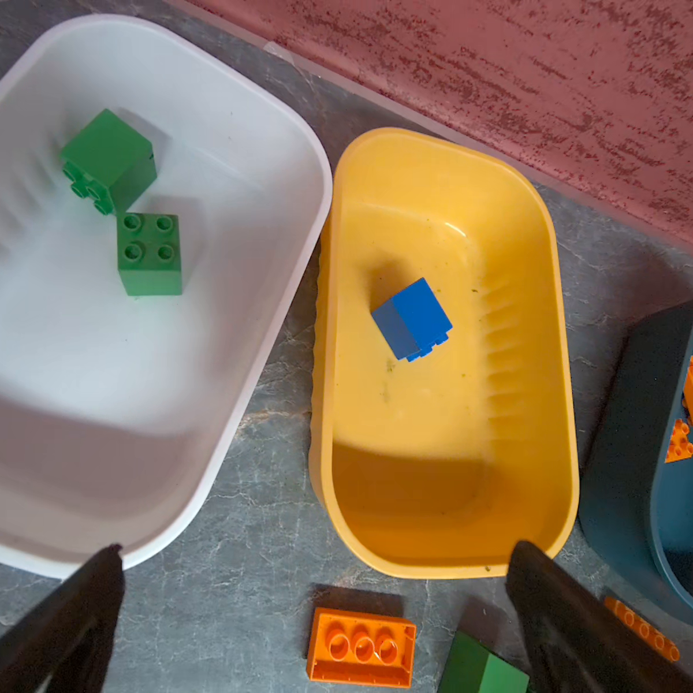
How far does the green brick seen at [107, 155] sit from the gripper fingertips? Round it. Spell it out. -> nine inches
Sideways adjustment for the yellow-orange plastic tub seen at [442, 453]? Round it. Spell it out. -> right by four inches
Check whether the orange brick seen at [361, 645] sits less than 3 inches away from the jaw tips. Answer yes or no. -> no
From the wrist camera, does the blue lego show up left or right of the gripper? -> right
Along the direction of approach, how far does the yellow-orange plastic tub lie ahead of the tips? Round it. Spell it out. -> six inches
